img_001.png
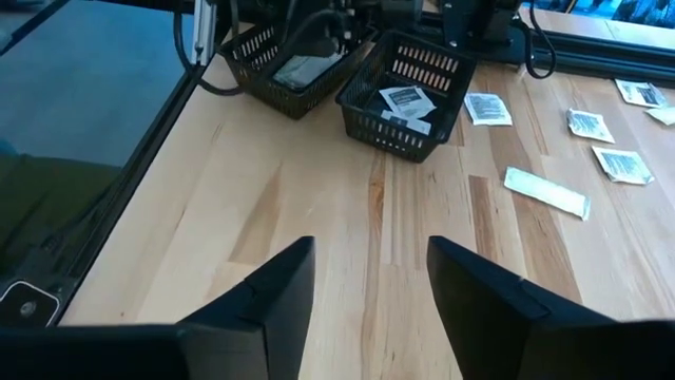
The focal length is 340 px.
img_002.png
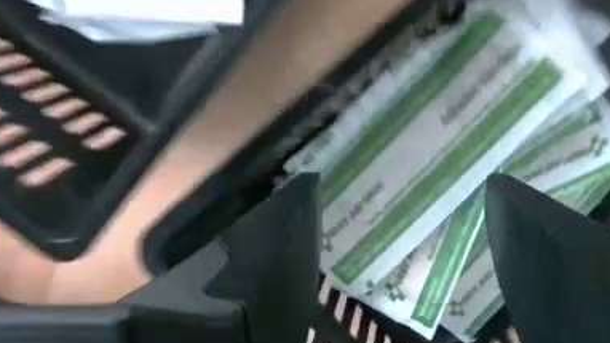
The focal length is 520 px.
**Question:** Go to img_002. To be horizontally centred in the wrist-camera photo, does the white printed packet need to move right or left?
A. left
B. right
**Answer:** A.

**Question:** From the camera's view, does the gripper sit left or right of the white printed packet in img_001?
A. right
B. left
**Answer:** B.

